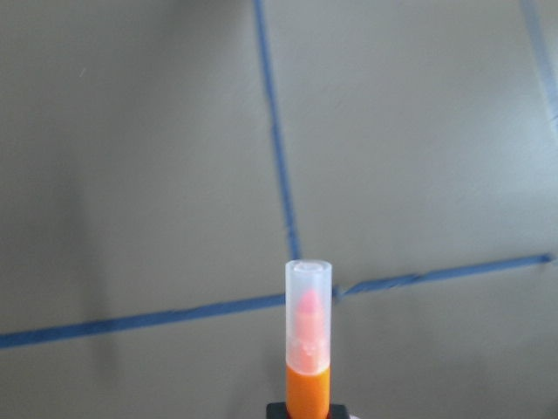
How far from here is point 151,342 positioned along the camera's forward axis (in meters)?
0.292

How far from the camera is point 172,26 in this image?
34.4 cm

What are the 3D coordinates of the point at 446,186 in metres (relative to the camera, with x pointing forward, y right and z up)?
(0.390, 0.161, 0.024)

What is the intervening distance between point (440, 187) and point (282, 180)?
0.157 m

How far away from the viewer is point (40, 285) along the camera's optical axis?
28.0 centimetres

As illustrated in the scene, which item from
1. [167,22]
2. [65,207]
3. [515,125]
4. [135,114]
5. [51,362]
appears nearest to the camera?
[51,362]

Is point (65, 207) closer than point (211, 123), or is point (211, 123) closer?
point (65, 207)

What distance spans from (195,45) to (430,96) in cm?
23.2

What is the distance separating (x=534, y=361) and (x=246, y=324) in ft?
0.906

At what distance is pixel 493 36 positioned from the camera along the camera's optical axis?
17.57 inches

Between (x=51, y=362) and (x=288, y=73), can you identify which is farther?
(x=288, y=73)

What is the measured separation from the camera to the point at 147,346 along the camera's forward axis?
291 millimetres

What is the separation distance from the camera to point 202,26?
352mm

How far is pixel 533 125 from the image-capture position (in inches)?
17.19

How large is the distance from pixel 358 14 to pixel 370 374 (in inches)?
13.19

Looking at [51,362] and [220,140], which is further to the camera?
[220,140]

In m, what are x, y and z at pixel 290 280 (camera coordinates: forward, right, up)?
(0.144, 0.004, -0.024)

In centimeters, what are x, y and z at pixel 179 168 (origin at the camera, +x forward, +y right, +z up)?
(32.3, -8.0, 3.5)

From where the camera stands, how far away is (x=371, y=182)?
0.368 m

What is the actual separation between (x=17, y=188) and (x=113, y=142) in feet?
0.242

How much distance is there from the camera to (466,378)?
13.95 inches

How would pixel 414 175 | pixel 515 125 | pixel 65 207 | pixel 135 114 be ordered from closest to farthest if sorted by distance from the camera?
pixel 65 207, pixel 135 114, pixel 414 175, pixel 515 125

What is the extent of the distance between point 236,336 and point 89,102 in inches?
8.39
